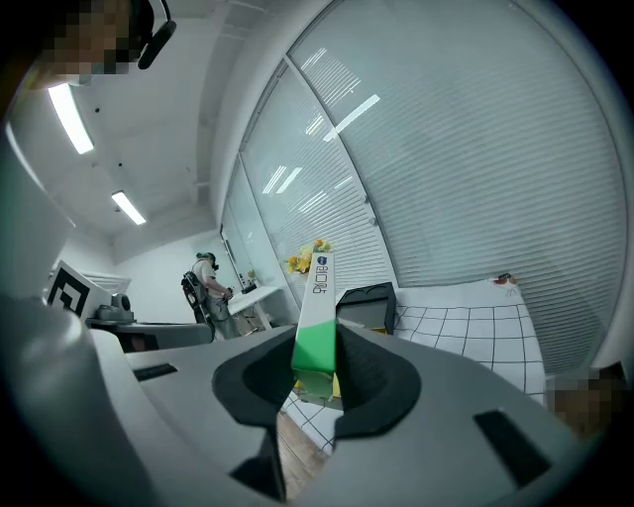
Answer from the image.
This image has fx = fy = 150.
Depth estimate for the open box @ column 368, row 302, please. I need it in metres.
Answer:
0.507 m
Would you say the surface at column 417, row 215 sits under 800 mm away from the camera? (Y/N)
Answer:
Y
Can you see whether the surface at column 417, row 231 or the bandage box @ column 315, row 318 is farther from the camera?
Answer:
the surface at column 417, row 231
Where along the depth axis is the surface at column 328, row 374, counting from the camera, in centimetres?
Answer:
7.5 cm
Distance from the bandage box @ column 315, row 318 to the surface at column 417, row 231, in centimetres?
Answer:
59.3 cm
